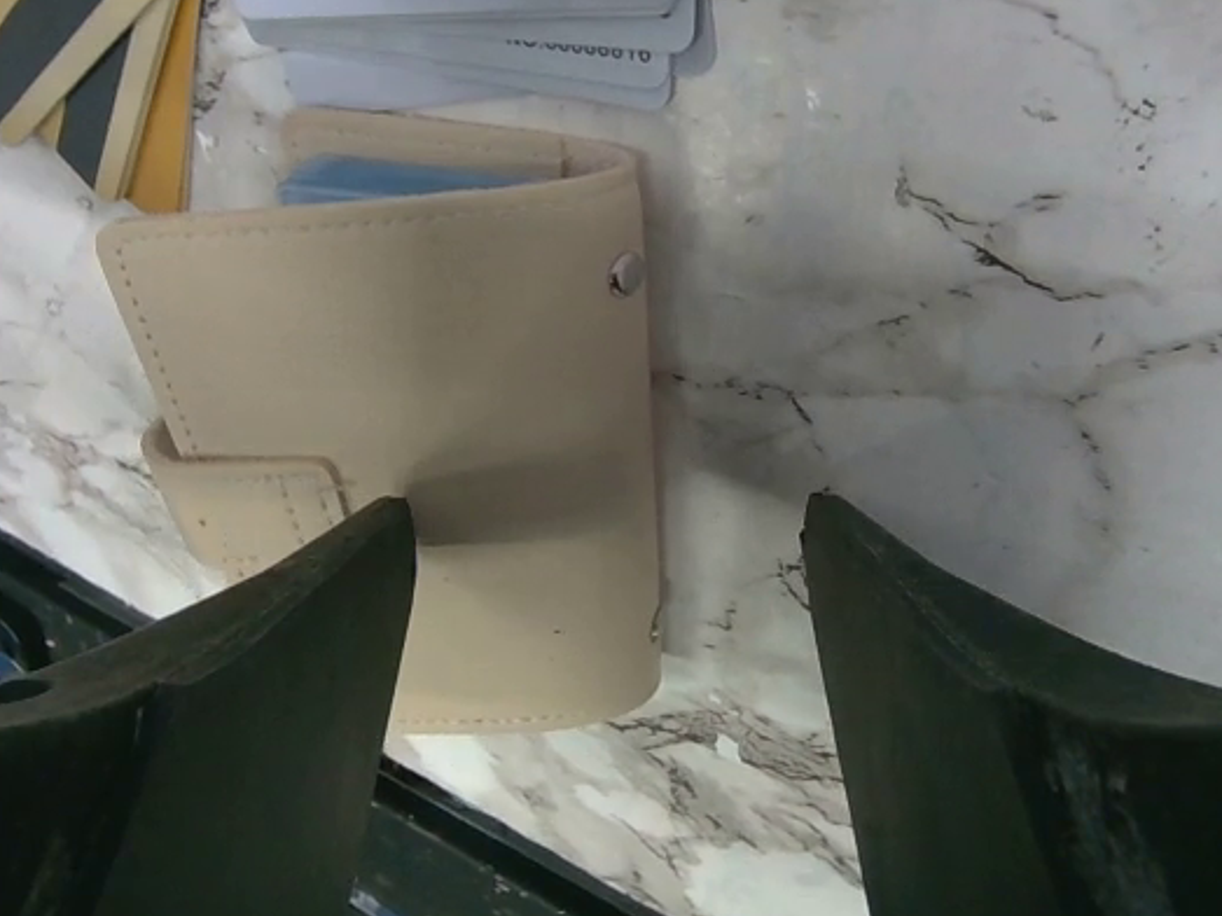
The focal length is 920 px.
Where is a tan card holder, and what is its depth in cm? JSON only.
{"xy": [438, 354], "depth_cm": 13.7}
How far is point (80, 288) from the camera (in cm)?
23.3
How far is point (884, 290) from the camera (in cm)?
13.1
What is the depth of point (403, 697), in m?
0.174
